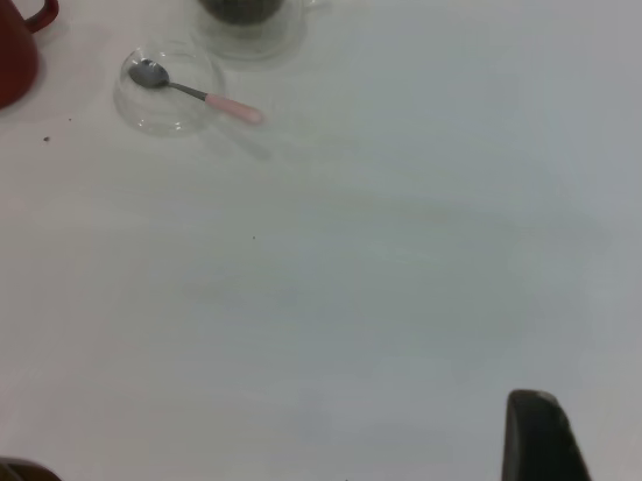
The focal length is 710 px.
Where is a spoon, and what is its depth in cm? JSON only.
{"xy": [148, 73], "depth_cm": 57.8}
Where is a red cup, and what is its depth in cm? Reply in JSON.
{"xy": [19, 56], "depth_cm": 54.6}
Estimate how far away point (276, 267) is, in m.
0.509
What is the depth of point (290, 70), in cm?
59.6
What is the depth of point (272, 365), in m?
0.475
